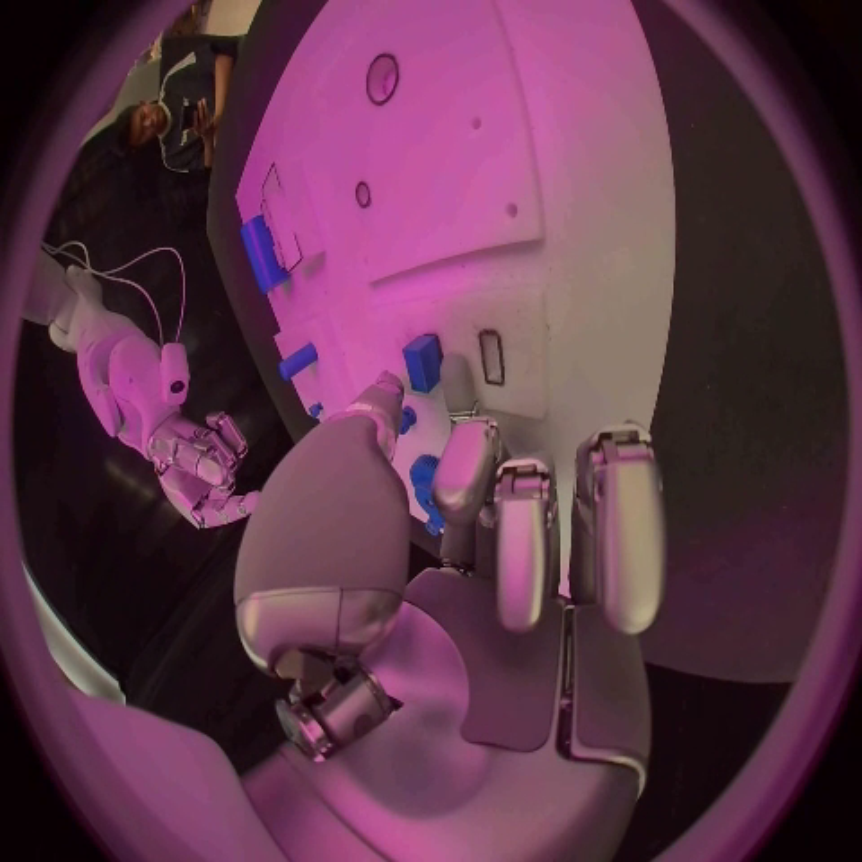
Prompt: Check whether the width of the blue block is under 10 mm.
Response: No.

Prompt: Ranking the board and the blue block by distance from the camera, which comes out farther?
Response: The blue block.

